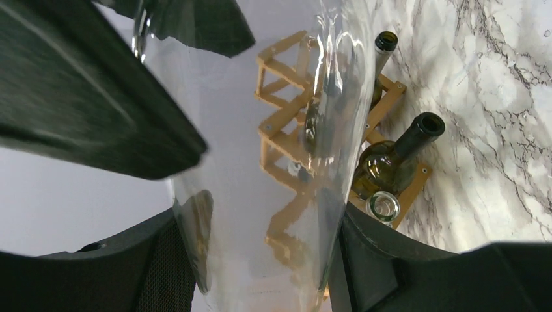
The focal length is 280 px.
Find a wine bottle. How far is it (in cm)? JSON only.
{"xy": [386, 169], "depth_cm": 35.4}
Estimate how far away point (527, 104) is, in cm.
26.5
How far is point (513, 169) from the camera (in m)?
0.280
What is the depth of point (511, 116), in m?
0.281
